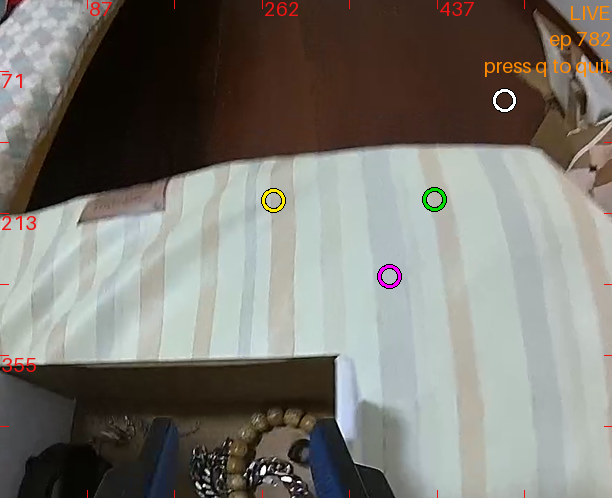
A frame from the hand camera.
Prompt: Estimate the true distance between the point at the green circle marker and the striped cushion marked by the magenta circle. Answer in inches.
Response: Approximately 2.3 in

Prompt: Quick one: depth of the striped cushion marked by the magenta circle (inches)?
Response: Approximately 9.4 in

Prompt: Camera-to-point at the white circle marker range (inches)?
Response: Approximately 36.4 in

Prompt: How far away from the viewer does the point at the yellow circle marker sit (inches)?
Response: Approximately 11.1 in

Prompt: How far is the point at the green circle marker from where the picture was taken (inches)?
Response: Approximately 10.1 in

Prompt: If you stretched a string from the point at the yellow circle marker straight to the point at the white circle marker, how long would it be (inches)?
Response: Approximately 34.5 in

